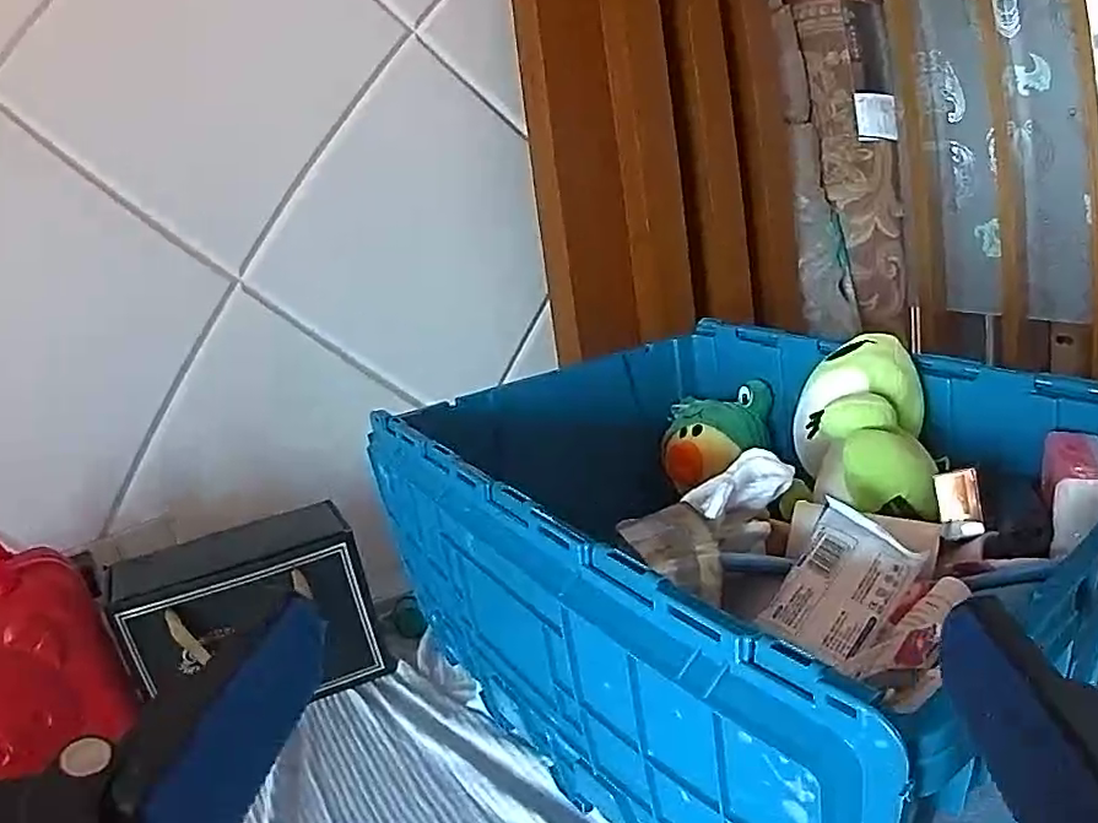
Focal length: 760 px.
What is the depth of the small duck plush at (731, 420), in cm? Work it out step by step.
True span ≈ 12.6 cm
Edge pixels: (662, 458), (771, 399)
Span in the image = √((771 − 662)² + (458 − 399)²) = 124 px
Depth = focal length × true span ÷ span in the image = 760 × 12.6 ÷ 124 = 77.2 cm
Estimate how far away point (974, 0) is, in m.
1.324
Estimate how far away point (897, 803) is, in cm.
22.2
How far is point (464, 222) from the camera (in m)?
1.041
